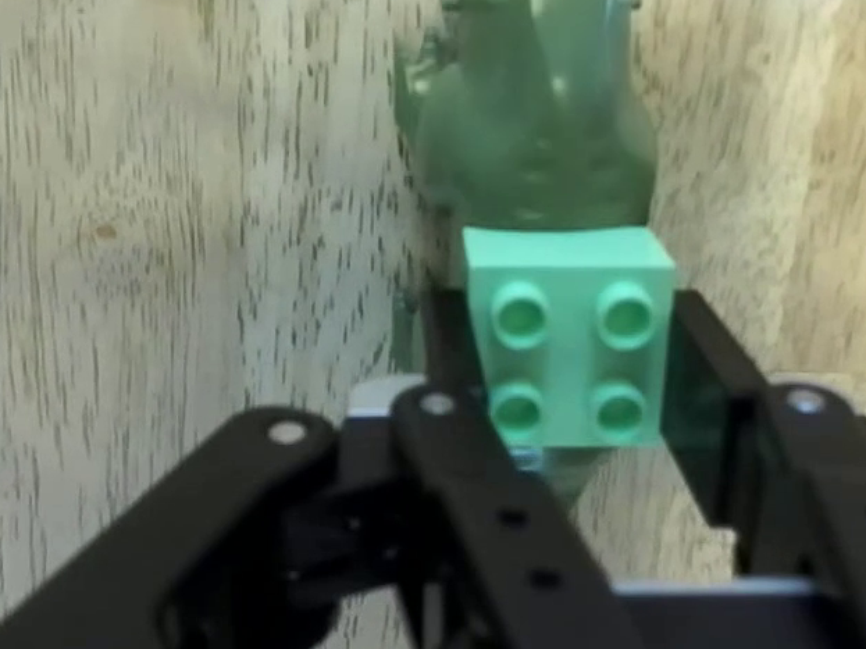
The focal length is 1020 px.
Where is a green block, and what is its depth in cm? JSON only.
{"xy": [570, 286], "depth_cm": 15.7}
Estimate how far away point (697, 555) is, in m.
0.263
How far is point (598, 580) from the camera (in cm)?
8.9
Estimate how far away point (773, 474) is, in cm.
11.4
